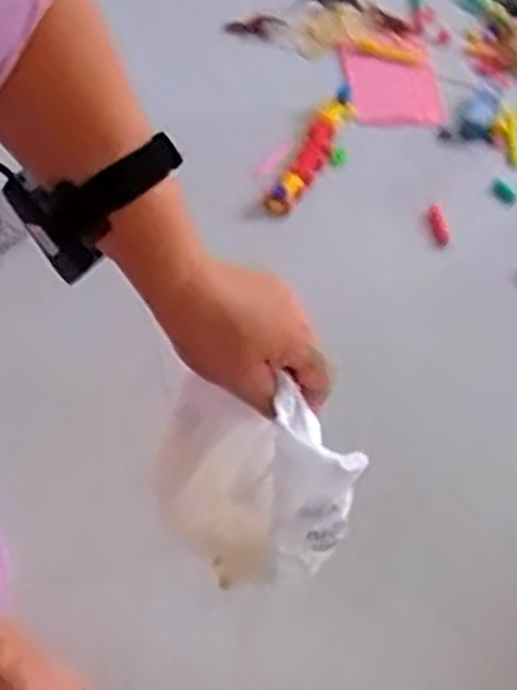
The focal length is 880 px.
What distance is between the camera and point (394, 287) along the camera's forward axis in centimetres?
148.5

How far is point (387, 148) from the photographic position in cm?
157.4

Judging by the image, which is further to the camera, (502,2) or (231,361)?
(502,2)

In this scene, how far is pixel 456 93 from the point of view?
5.526 feet

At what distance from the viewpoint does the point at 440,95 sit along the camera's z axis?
168.2cm

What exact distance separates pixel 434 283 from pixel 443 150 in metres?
0.27

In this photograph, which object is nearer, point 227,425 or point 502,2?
point 227,425

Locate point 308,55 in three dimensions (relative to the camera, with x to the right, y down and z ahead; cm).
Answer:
(10.0, -57.9, 172.1)

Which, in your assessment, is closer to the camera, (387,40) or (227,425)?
(227,425)

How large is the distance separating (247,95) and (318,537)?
1.23 m

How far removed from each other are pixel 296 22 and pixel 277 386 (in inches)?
58.66

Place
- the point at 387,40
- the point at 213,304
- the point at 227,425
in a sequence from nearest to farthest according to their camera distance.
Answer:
the point at 213,304 < the point at 227,425 < the point at 387,40

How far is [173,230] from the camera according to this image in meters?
0.48

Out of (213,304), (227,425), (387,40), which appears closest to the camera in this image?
(213,304)

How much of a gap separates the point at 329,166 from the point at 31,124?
45.65 inches

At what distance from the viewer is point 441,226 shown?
4.932 ft

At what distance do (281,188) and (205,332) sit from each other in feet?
3.38

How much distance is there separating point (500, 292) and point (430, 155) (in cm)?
28.7

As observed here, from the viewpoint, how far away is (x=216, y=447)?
1.918 ft

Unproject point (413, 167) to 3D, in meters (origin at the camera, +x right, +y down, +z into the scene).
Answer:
(0.274, -0.315, 1.547)

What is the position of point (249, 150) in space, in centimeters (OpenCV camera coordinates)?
(-1.7, -35.7, 158.5)

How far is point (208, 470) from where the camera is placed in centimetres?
60.1

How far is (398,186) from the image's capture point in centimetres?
153.0
